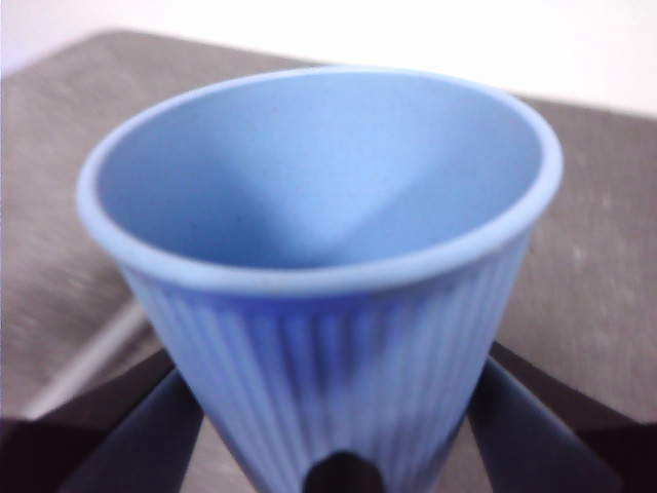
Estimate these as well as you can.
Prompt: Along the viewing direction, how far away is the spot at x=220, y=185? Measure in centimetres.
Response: 10.8

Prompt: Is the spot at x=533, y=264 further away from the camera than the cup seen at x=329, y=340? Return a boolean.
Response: True

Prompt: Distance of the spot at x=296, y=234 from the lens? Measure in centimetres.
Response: 12.5

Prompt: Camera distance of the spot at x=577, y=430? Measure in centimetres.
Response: 7.9

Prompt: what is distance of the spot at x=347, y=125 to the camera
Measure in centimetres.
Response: 11.1

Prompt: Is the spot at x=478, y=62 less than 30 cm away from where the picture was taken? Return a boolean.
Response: False

